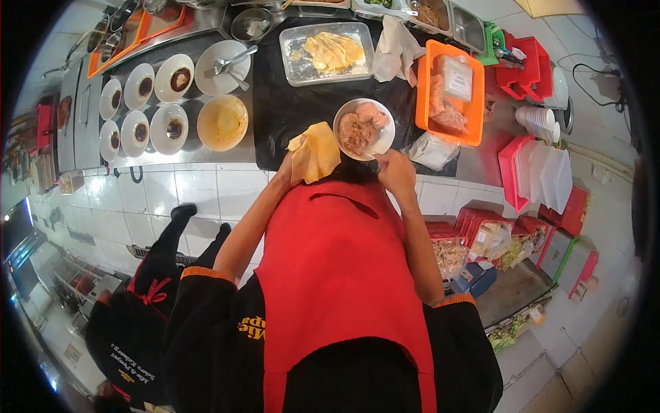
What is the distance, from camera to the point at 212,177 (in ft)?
4.627

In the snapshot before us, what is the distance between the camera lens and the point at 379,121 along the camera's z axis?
1.750 ft

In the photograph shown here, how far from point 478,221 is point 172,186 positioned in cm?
264.3

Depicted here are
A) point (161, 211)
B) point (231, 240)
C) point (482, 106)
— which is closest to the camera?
point (231, 240)

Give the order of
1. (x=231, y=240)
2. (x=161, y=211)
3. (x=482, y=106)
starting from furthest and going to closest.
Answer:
(x=161, y=211) > (x=482, y=106) > (x=231, y=240)

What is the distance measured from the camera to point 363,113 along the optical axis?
0.521 meters

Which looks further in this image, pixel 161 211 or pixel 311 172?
pixel 161 211

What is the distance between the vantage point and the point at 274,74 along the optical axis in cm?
49.9

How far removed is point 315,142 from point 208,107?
334mm

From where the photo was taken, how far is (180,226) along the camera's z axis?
123.5cm

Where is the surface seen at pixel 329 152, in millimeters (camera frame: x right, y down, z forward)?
(10, -139, 530)

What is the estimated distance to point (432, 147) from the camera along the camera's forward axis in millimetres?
531

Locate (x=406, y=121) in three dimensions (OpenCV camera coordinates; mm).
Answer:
(246, -263, 577)

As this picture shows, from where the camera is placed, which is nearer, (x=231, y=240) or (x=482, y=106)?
(x=231, y=240)

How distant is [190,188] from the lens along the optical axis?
4.680 feet

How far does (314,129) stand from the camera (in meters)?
0.503

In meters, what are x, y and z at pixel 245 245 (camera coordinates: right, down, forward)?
(-0.178, 0.085, 0.445)

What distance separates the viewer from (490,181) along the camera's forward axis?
0.681 meters

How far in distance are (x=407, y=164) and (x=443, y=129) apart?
0.921 feet

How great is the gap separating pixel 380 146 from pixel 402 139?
99 millimetres

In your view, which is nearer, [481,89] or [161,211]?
[481,89]

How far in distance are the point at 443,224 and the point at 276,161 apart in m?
1.691

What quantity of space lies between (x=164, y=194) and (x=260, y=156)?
144.7 centimetres
